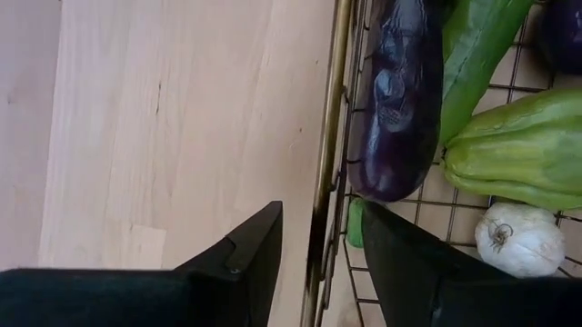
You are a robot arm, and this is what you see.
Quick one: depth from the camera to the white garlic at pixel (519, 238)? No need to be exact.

approximately 17 cm

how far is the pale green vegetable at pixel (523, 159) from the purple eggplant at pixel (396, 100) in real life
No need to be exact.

approximately 8 cm

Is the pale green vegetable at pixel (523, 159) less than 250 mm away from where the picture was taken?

yep

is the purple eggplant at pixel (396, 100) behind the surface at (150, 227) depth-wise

nope

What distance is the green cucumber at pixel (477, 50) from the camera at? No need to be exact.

approximately 15 cm

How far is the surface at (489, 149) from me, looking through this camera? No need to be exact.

approximately 16 cm

